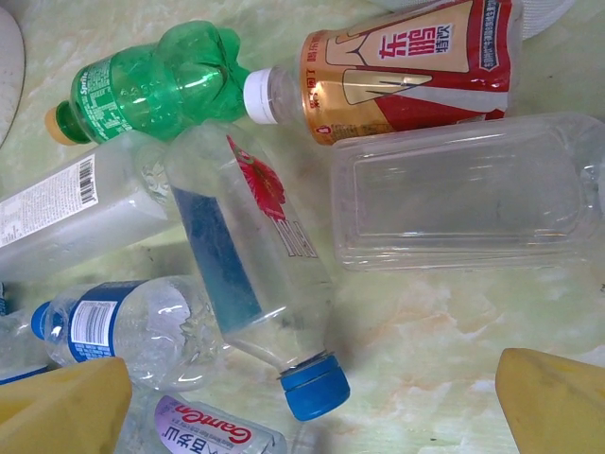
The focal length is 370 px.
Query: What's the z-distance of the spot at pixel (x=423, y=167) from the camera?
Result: The camera is 14.4 cm from the spot at pixel (x=423, y=167).
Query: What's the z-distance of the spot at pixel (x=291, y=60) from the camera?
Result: The camera is 24.5 cm from the spot at pixel (x=291, y=60).
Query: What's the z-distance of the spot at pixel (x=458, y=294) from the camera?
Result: The camera is 18.5 cm from the spot at pixel (x=458, y=294).
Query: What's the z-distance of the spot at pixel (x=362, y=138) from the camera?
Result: The camera is 15.2 cm from the spot at pixel (x=362, y=138).
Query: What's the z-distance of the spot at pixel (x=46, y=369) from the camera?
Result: The camera is 28.1 cm from the spot at pixel (x=46, y=369).
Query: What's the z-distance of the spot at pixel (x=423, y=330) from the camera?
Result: The camera is 18.9 cm from the spot at pixel (x=423, y=330).
